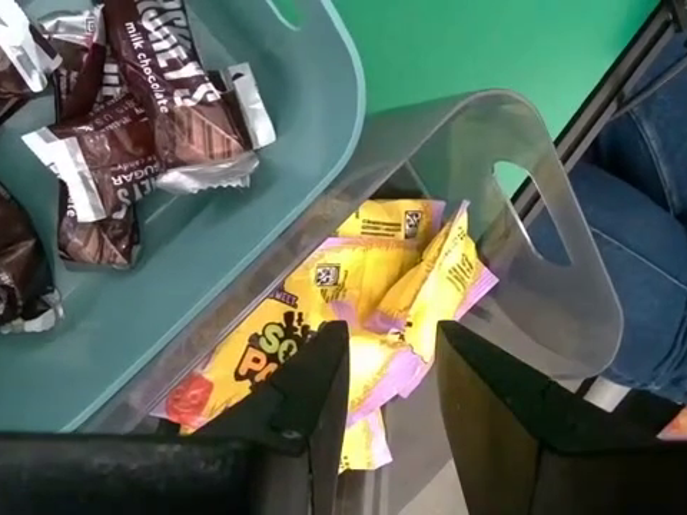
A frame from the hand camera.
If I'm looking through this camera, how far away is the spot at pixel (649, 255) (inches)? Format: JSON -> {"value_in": 20.1}
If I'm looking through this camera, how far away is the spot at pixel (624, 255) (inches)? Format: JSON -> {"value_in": 19.7}
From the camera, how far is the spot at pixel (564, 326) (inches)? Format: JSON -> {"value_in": 8.1}
